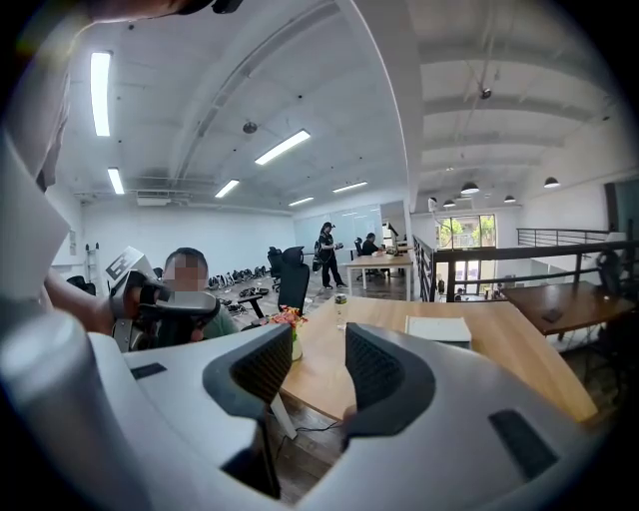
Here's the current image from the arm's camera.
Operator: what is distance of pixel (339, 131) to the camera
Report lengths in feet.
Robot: ~9.7 ft
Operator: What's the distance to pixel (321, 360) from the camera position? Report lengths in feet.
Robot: ~1.6 ft
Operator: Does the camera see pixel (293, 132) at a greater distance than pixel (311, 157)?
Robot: no
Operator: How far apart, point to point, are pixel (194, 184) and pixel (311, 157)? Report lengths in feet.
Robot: ~12.4 ft
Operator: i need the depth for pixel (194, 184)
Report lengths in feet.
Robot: ~12.1 ft
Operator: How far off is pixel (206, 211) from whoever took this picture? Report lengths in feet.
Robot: ~14.6 ft
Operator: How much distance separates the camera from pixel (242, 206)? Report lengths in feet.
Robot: ~16.9 ft
